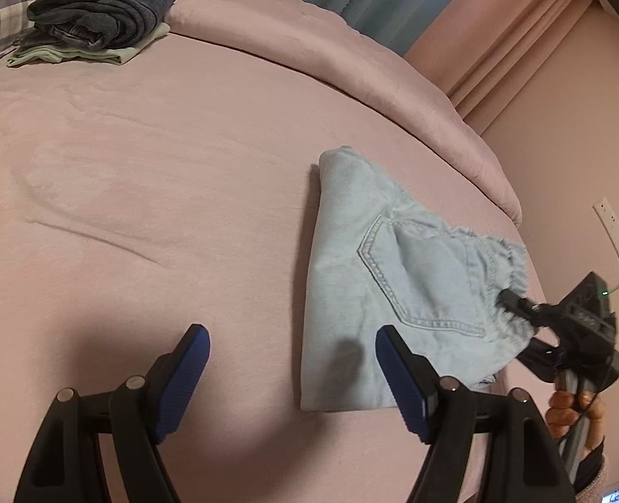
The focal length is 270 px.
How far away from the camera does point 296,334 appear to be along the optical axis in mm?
160

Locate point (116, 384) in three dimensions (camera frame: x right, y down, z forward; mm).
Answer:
(-91, 63, 91)

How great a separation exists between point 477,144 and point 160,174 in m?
0.861

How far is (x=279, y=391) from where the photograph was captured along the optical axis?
0.134 m

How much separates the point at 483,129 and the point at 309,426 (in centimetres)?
176.3

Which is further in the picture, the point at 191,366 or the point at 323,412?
the point at 323,412

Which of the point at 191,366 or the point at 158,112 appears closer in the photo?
the point at 191,366

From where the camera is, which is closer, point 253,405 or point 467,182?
point 253,405

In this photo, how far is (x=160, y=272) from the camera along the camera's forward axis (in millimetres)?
135

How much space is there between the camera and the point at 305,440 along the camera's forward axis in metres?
0.123

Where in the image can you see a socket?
(615, 235)

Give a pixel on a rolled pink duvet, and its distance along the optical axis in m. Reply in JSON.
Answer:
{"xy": [339, 56], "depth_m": 0.427}

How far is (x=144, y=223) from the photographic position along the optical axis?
0.476 ft

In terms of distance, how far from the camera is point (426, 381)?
0.073m

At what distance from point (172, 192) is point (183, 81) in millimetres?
198

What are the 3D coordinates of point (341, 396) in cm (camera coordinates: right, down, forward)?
(1.8, 7.7, 12.9)

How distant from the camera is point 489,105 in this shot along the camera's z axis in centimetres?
114.8

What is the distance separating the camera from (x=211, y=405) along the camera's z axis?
11.1 cm
